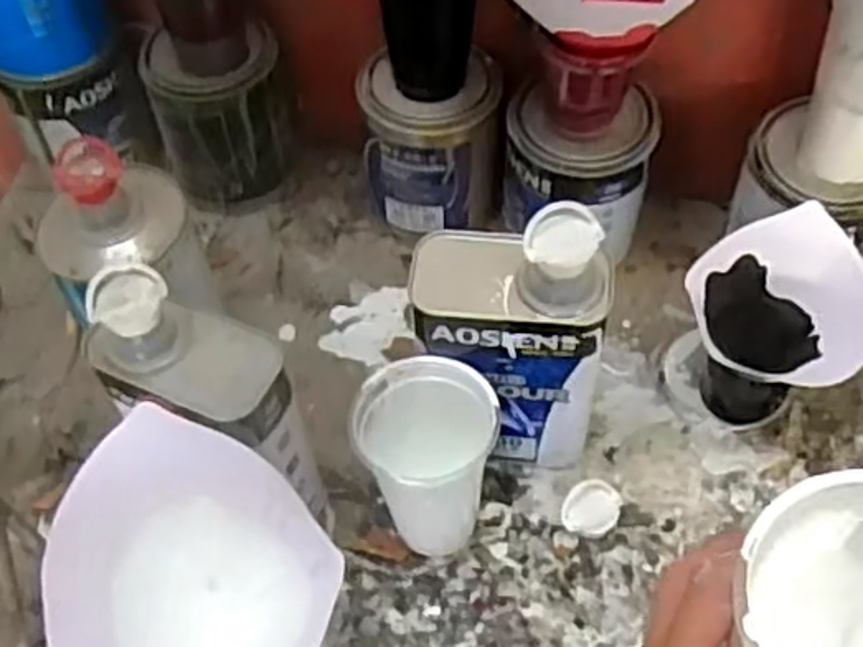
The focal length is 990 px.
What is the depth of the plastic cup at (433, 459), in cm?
63.7
